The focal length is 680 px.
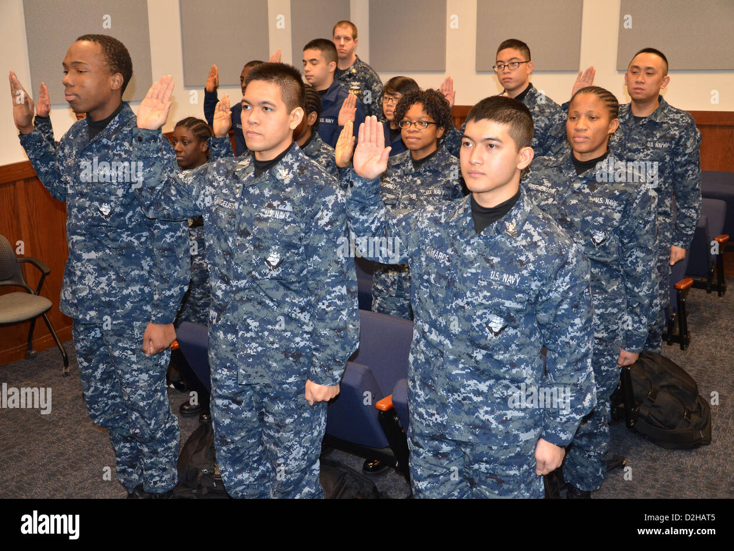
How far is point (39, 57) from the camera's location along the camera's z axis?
4.83 meters

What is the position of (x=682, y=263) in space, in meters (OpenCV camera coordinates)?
(2.07, -0.08, 4.47)

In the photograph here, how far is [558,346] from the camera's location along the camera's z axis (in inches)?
77.6

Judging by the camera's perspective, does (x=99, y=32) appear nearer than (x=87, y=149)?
No

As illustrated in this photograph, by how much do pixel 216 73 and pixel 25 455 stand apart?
2.96 meters

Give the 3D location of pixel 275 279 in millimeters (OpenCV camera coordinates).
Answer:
(-307, 14, 2292)

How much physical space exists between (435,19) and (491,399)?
6738 millimetres

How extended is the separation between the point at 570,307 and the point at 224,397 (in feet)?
4.00

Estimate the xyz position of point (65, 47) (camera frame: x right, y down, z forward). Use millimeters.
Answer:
(-2185, -1650, 4941)

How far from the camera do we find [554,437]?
6.57ft

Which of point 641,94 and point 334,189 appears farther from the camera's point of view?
point 641,94

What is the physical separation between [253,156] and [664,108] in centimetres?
298

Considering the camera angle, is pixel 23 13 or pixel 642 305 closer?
pixel 642 305

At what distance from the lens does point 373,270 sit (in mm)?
4172

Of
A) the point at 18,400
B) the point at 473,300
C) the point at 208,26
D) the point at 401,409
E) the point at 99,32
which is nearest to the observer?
the point at 473,300

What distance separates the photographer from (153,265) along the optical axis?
2902 mm

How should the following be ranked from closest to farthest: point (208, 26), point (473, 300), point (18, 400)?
point (473, 300) → point (18, 400) → point (208, 26)

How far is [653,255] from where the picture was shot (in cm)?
287

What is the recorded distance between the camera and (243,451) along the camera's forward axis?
7.98ft

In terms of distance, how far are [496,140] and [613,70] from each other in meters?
5.56

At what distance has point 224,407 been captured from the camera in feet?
7.88

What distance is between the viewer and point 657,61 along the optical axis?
417cm

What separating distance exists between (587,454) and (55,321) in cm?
394
